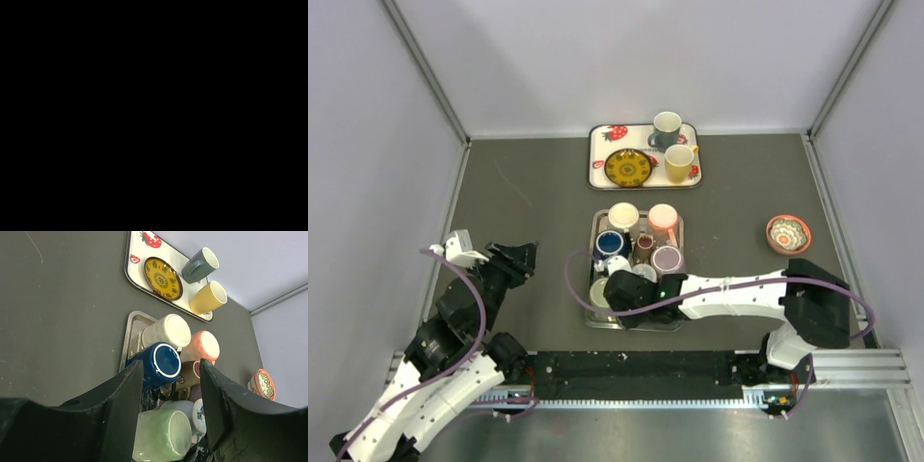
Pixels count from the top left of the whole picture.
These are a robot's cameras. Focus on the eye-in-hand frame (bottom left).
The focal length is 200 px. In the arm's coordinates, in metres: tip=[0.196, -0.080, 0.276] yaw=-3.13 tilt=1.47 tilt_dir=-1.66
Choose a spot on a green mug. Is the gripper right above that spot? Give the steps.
Green mug: at (161, 434)
Going straight down, the gripper lands at: (62, 417)
Error right in the picture ≈ 0.128 m
Error up in the picture ≈ -0.022 m
Picture right, in the arm's axes = (cos(yaw), sin(yaw)) = (cos(-3.13), sin(-3.13)) = (-1.000, -0.012)
Picture up, in the arm's axes = (-sin(yaw), cos(yaw)) = (0.012, -1.000)
Move = error right × picture right + error up × picture up = 0.128 × (-1.000, -0.012) + (-0.022) × (0.012, -1.000) = (-0.128, 0.020) m
New position = tip + move = (0.196, -0.080) + (-0.128, 0.020) = (0.068, -0.060) m
Distance to move = √((-0.128)² + 0.020²) = 0.130 m
Lined up (within 0.02 m)? 0.130 ≥ 0.02, so no
